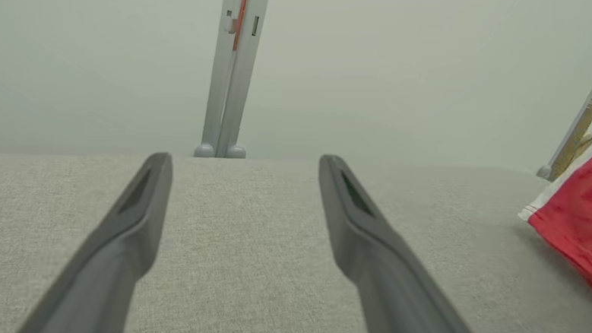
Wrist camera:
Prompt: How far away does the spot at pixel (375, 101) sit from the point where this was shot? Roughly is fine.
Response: 84 cm

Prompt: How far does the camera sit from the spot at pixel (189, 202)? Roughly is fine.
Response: 33 cm

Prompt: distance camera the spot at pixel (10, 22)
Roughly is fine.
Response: 49 cm

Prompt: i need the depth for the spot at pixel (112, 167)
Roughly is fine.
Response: 35 cm

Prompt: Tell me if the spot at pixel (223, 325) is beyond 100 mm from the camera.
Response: Yep

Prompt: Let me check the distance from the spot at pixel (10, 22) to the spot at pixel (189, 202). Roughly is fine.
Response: 46 cm

